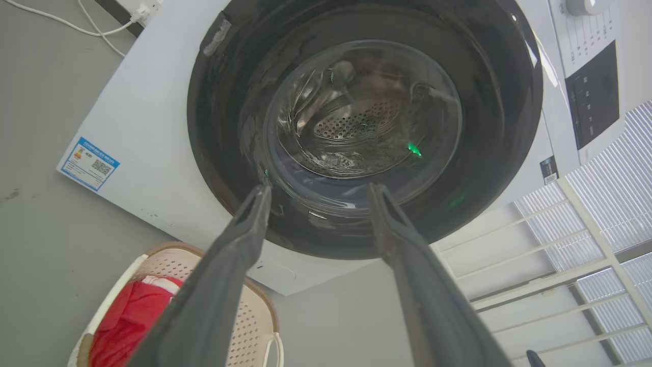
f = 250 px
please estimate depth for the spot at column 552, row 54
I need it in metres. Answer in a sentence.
From the viewpoint of this photo, the spot at column 552, row 54 is 0.336 metres away.
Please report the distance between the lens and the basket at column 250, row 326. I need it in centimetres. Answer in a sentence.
The z-distance from the camera to the basket at column 250, row 326 is 53.3 centimetres.
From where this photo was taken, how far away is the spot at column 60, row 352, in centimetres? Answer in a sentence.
The estimated depth of the spot at column 60, row 352 from the camera is 33.8 centimetres.
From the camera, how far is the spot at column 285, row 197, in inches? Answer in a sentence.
The depth of the spot at column 285, row 197 is 18.1 inches.
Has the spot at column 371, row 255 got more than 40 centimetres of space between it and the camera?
Yes.
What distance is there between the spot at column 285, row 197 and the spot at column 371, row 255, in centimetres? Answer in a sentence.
The actual distance between the spot at column 285, row 197 and the spot at column 371, row 255 is close to 21.7 centimetres.
